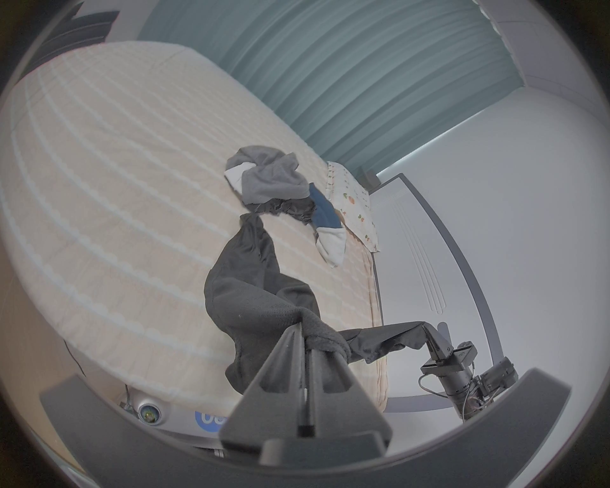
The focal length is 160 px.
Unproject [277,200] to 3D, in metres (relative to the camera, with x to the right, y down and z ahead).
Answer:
(-0.077, -0.126, 0.468)

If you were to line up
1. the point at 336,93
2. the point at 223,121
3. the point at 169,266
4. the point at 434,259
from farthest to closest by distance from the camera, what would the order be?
the point at 336,93, the point at 434,259, the point at 223,121, the point at 169,266

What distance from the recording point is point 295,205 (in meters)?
0.528

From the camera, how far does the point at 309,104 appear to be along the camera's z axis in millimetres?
1160

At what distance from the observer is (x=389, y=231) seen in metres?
0.937

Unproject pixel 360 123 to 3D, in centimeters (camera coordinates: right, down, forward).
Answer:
(50.0, -107.3, 122.3)

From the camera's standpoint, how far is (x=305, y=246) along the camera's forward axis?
1.766 ft

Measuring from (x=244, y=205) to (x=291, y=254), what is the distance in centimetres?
18.8

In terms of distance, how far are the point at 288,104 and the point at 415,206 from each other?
132.2cm

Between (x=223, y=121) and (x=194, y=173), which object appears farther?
(x=223, y=121)

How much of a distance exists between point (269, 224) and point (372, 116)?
1.453 meters

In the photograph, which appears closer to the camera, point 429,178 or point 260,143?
point 260,143

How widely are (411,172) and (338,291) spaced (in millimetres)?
1203

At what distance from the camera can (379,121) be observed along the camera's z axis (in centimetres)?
117.9

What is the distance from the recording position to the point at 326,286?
20.38 inches

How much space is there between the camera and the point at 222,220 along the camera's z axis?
0.347 metres

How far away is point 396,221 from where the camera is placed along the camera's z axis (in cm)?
93.6

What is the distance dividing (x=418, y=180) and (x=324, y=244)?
101.3 centimetres

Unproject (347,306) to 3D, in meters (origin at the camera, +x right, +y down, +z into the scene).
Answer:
(0.154, 0.225, 0.553)

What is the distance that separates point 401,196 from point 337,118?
891 millimetres

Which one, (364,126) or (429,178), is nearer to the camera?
(429,178)

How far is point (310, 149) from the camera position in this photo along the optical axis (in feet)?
3.765

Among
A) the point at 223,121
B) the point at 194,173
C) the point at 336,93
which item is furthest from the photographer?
the point at 336,93
